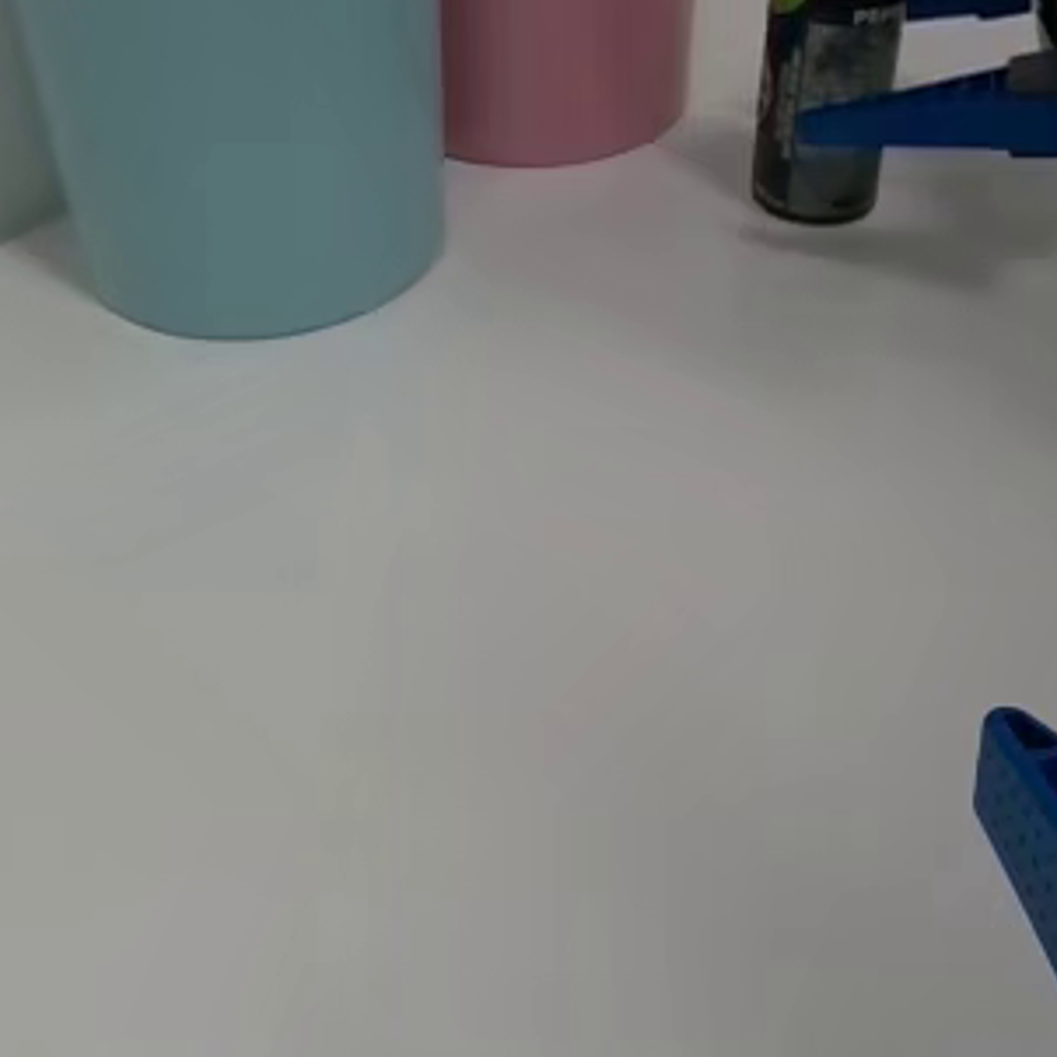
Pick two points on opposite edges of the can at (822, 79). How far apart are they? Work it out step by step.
Real size: about 4.7 cm
Edges: (764, 72), (885, 87)
Size in pixels = sqrt((885 - 764)^2 + (87 - 72)^2) = 122 px
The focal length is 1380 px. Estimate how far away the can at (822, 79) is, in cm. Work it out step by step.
Distance from the camera = focal length * real size / size in pixels = 1380 * 4.7 / 122 = 53.2 cm
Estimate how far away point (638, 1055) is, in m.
0.290
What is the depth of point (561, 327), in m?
0.500
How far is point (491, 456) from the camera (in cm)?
44.0
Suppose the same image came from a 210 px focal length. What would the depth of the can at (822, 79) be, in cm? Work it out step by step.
Distance from the camera = focal length * real size / size in pixels = 210 * 4.7 / 122 = 8.1 cm
